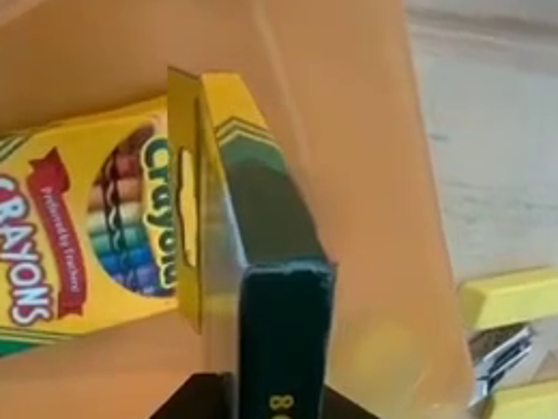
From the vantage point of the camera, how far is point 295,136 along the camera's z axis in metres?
0.235

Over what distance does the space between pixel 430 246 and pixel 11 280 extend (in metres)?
0.166

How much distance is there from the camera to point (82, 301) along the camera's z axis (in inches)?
8.34

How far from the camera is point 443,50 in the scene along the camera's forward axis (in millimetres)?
247

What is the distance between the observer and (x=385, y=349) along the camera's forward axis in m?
0.295

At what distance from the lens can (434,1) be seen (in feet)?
0.776

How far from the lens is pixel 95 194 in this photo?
19.8 cm

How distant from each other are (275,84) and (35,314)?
10.3 centimetres

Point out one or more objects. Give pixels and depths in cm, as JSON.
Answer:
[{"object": "crayon box", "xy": [254, 297], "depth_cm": 6.9}]

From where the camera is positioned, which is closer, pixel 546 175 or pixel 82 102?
pixel 82 102

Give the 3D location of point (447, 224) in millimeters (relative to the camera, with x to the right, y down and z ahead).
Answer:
(66, 7, 288)

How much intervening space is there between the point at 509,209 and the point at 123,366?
0.554 feet

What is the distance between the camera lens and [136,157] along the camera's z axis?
0.652 feet

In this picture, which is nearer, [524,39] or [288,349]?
[288,349]

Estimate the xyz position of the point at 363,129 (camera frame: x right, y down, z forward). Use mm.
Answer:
(28, -26, 247)

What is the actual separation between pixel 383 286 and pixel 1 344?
0.152 metres

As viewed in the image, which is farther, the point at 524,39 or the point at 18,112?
the point at 524,39

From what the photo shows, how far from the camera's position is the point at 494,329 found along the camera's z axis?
0.327 metres
